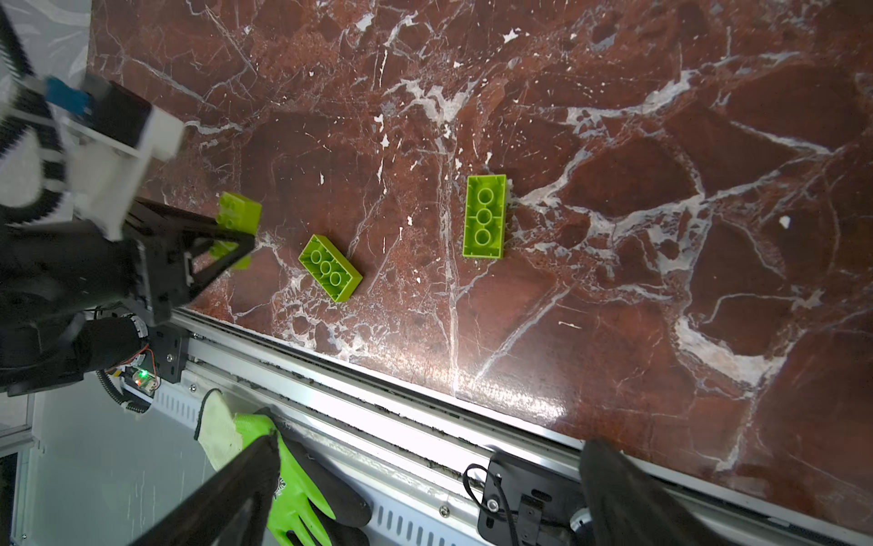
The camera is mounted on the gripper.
Q: Sweeping left in the camera image, does the gripper travel away from or toward the lime green lego @ (323, 260)?
A: toward
Q: Would the horizontal pixel coordinate of the centre be smaller than that of the long green lego @ (238, 217)?
A: no
